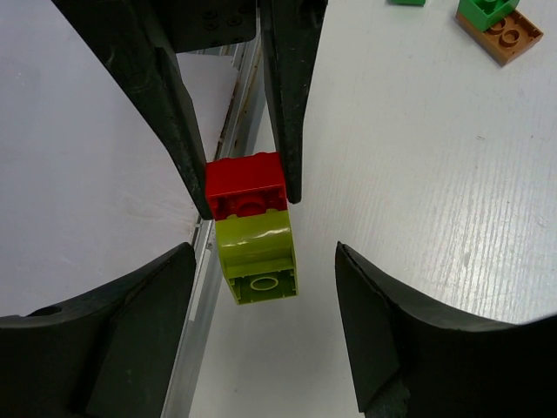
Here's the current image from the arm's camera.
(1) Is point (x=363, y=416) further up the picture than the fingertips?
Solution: no
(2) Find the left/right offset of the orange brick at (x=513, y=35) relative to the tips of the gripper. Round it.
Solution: right by 0.20 meters
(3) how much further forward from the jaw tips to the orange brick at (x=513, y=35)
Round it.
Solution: 0.22 meters
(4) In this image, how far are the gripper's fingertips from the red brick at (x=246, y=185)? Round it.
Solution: 0.03 meters
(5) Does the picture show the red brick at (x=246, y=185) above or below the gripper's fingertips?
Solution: above
